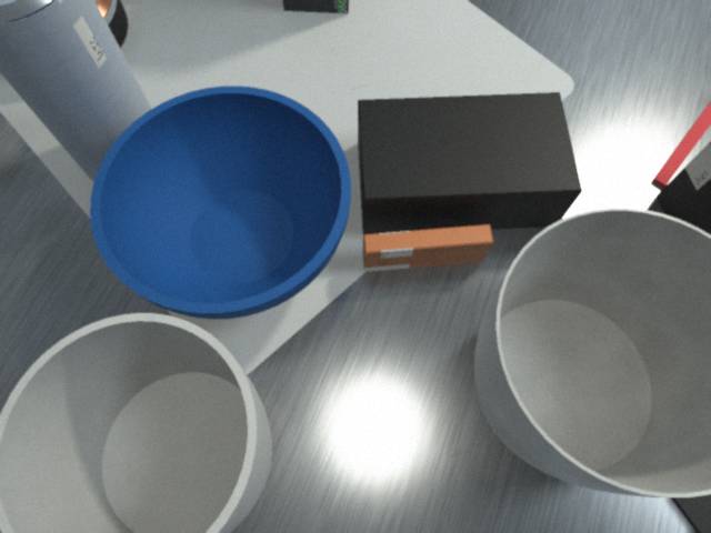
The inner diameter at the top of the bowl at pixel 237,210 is 4.6 inches.
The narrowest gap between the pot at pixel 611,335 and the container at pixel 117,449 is 3.6 inches.
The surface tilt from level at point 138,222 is 60 deg.
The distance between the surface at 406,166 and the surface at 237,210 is 4.1 inches.
